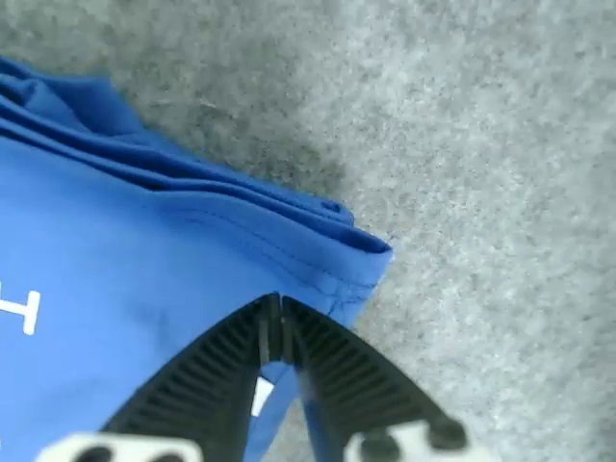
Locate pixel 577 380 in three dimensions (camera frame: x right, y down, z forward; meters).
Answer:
(0.115, 0.063, 0.185)

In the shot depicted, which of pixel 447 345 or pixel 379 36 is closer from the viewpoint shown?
pixel 379 36

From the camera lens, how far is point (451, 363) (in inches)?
7.17

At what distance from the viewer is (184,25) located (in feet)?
0.45

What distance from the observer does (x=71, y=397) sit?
0.17 m

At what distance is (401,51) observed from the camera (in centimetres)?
13.9

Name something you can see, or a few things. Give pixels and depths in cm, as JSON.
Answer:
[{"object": "blue shirt", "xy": [145, 288], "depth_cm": 15.2}]

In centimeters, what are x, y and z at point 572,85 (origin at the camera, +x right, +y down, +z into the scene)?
(8.6, -4.8, 14.2)

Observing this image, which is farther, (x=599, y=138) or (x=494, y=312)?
(x=494, y=312)

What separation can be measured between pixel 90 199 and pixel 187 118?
4.0cm

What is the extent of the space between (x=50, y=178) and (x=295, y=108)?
7.8 centimetres

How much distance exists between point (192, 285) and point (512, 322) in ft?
0.41

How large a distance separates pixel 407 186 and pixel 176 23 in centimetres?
9.3

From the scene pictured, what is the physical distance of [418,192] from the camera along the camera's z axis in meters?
0.15

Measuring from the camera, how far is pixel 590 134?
14.7 cm

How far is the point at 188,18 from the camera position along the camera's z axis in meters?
0.14

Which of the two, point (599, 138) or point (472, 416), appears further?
point (472, 416)

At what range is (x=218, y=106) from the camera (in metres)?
0.14
